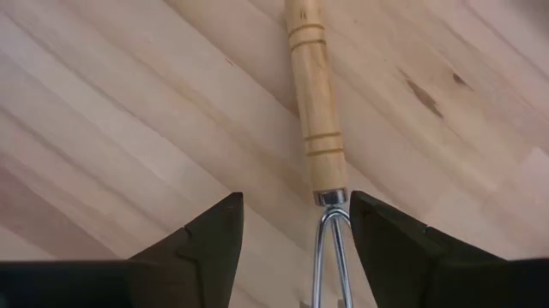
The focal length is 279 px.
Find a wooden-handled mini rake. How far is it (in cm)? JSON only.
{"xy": [315, 102], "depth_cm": 12.3}
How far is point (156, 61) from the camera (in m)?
0.14
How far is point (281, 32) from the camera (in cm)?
14.3
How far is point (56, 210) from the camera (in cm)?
14.3
